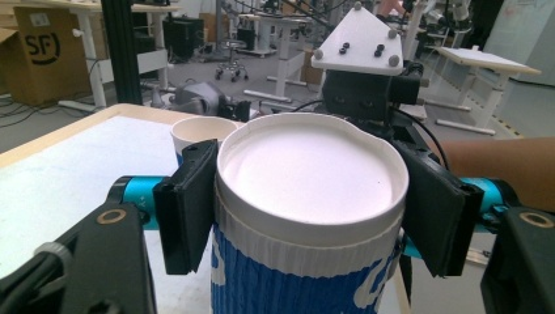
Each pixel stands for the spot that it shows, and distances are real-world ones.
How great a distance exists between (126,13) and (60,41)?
4.304ft

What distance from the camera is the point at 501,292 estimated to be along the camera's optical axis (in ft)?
0.20

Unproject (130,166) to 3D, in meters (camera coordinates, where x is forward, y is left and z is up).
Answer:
(0.412, 0.215, -0.015)

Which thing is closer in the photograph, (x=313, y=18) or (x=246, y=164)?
(x=246, y=164)

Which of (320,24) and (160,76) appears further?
(160,76)

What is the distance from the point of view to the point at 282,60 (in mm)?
2571

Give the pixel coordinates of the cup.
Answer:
[308,216]

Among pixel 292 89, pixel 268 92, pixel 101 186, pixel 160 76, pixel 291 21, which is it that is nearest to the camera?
pixel 101 186

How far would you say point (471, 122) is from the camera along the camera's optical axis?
284.7cm

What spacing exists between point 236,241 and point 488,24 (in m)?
5.56

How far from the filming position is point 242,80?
127.41 inches

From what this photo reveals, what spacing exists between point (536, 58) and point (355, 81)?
15.995ft

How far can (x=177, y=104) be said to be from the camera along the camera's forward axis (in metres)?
2.01

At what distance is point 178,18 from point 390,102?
4.25 metres

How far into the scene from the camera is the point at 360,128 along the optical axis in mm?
191

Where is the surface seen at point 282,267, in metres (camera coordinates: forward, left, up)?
(0.071, -0.001, -0.028)

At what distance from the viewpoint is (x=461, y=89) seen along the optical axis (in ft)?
10.94

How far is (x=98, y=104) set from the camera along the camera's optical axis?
79.60 inches
